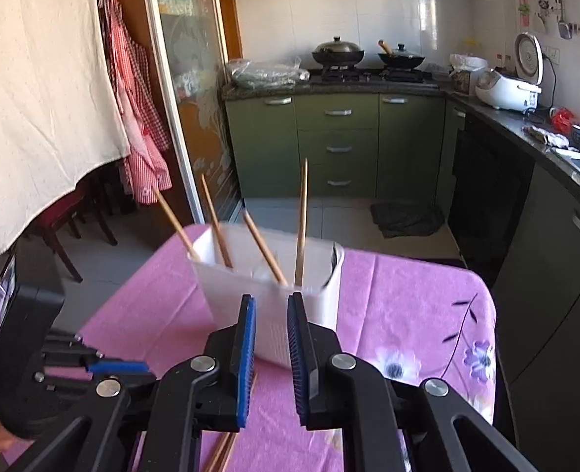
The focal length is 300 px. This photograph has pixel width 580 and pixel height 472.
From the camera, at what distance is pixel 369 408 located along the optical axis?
0.199 feet

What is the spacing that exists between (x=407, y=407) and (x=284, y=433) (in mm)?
267

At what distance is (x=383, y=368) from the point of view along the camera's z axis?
0.326 meters

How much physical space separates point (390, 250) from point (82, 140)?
1580mm

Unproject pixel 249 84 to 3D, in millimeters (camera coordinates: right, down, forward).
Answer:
(-220, -868, 1580)

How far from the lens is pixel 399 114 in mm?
1512

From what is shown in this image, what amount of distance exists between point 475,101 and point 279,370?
1.489 m

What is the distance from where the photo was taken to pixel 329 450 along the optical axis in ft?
0.835

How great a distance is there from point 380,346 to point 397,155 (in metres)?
1.536

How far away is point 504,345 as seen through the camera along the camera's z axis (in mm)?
872

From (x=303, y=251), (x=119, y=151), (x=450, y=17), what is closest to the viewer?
(x=303, y=251)

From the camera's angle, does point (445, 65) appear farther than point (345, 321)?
Yes

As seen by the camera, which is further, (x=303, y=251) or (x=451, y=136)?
(x=451, y=136)

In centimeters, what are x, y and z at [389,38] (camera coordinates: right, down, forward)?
(70.8, -133.5, 168.0)

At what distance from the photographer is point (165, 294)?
0.455 m

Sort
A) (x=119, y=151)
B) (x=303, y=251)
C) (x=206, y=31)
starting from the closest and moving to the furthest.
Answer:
1. (x=303, y=251)
2. (x=119, y=151)
3. (x=206, y=31)

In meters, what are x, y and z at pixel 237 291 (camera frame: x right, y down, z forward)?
(-0.048, 0.051, 0.273)

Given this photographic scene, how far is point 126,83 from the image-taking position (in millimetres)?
972

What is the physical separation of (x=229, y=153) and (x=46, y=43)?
126.2 centimetres

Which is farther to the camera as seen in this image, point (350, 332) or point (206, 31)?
point (206, 31)

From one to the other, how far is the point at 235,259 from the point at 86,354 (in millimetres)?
187

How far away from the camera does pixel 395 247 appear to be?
1604mm

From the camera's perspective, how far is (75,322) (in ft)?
4.147
